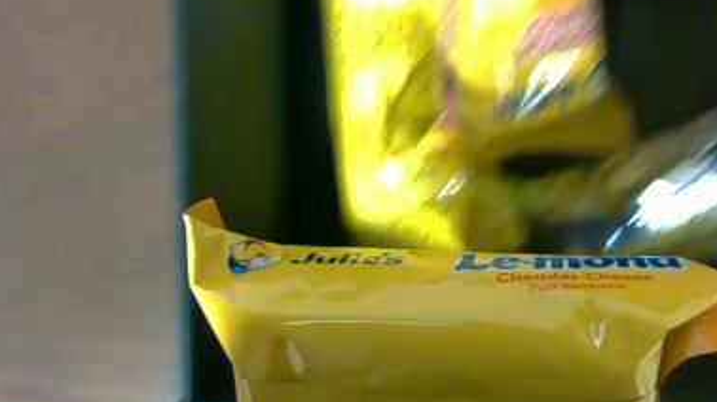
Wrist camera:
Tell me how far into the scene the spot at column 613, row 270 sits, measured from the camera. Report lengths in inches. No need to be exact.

about 3 in

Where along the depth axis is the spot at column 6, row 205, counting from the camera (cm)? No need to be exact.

about 23 cm

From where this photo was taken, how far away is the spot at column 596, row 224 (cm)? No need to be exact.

about 14 cm

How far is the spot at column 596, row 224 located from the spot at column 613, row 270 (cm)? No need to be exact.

about 8 cm

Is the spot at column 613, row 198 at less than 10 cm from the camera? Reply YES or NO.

NO

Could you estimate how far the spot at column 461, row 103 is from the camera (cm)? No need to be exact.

about 15 cm

